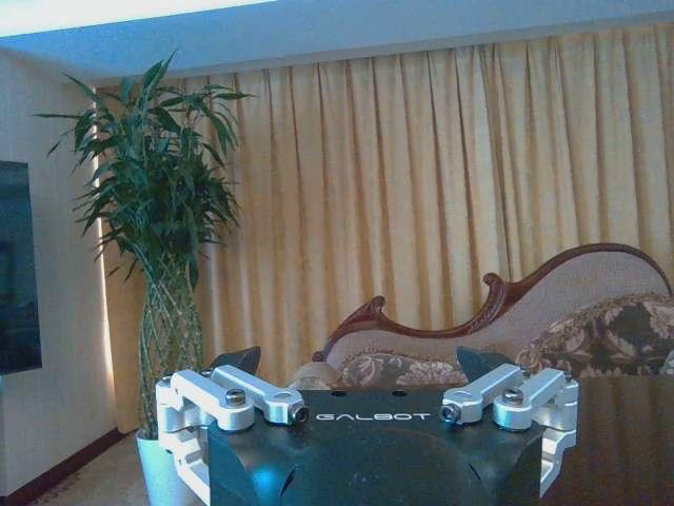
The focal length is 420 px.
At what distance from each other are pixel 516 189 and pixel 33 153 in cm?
275.4

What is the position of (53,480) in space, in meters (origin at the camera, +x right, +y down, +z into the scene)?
(-1.515, 1.177, 2.187)

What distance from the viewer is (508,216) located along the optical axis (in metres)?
2.517

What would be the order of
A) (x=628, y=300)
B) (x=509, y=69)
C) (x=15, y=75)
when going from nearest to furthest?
(x=628, y=300), (x=15, y=75), (x=509, y=69)

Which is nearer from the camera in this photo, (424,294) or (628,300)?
(628,300)

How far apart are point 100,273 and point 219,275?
0.784 m

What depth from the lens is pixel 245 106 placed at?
2656 millimetres

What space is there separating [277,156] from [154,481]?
1.895 metres

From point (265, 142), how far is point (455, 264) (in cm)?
141.3

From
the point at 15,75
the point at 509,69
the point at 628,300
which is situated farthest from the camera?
the point at 509,69

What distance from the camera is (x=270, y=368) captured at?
2.652 metres

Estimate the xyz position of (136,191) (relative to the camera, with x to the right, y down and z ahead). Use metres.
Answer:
(-0.924, -0.306, 1.887)

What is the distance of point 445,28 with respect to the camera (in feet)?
7.321

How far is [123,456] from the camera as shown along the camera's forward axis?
2.458 m

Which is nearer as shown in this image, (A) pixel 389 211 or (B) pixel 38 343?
(B) pixel 38 343

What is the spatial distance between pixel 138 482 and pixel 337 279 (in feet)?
5.070

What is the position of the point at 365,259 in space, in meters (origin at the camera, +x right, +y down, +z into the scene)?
(0.170, 0.009, 2.588)

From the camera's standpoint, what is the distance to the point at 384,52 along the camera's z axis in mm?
2537

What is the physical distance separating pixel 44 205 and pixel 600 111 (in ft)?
10.744

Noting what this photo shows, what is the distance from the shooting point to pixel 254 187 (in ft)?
8.721

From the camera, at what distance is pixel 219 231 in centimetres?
267.3

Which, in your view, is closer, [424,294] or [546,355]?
[546,355]

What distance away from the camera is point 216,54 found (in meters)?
2.322
